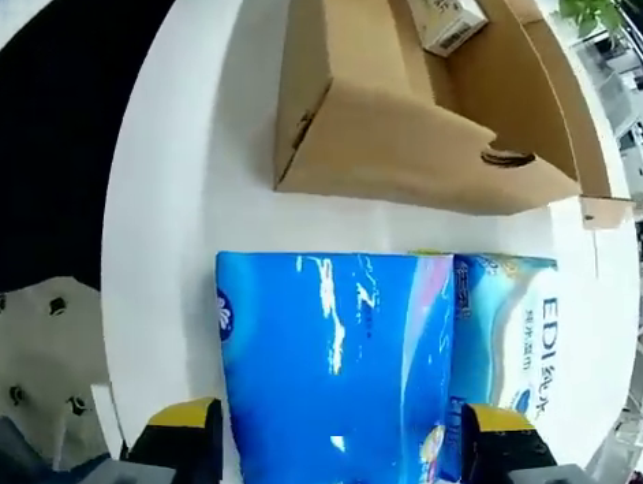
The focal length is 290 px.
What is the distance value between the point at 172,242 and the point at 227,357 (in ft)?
0.251

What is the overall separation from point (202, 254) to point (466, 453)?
0.146 meters

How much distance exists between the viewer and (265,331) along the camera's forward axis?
0.085 m

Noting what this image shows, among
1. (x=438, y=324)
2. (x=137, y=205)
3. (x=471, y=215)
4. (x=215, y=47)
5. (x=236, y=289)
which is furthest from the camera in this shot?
(x=471, y=215)

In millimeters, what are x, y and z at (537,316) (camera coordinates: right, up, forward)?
(115, -36, 119)

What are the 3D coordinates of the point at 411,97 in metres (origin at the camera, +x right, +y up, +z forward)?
(0.025, 0.042, 0.073)

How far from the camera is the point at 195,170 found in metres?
0.142

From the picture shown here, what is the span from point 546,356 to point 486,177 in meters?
0.107

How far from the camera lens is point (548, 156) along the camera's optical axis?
0.441 feet

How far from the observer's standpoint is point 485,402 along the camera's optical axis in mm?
113

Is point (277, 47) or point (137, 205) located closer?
point (137, 205)

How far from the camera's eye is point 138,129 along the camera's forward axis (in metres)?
0.134

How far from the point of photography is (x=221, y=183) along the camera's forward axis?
14.5cm

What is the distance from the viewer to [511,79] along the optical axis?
153mm

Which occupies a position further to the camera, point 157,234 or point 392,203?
point 392,203

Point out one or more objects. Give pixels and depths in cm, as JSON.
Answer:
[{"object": "blue tissue pack", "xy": [343, 390], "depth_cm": 8.9}, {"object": "white table", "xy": [178, 218], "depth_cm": 13.6}]

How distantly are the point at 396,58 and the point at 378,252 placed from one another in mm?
163

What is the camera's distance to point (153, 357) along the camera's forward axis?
120 mm
